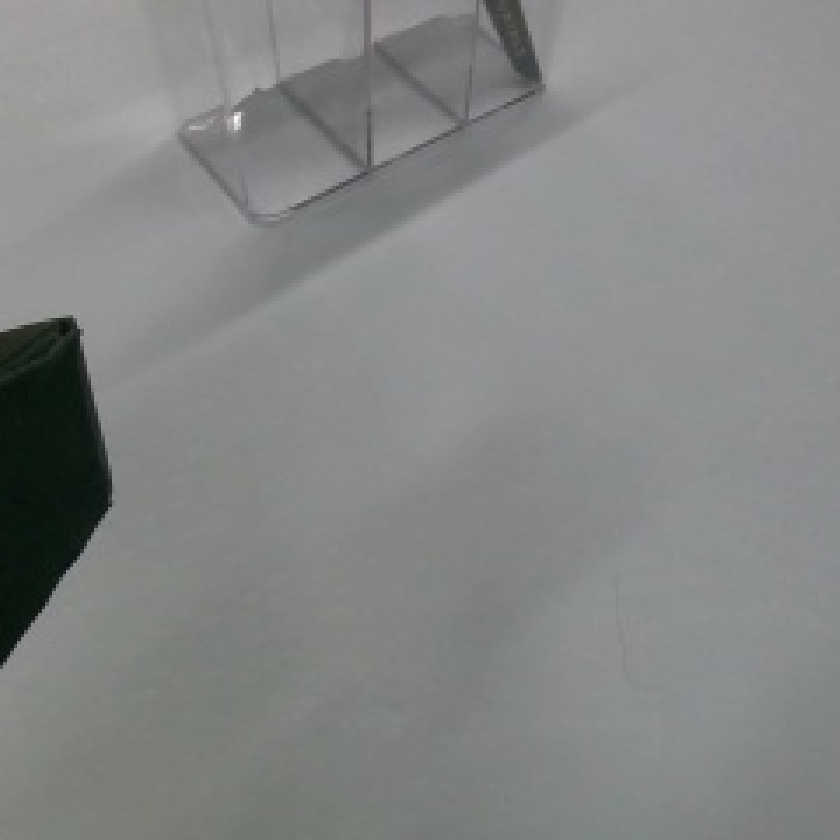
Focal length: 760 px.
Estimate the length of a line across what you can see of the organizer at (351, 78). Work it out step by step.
Actual size ≈ 10.2 cm
Edge pixels: (204, 110), (498, 110)
Size in pixels = 498 − 204 = 294 px
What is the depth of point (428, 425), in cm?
20.9
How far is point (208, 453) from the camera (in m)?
0.201
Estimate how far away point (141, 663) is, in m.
0.173
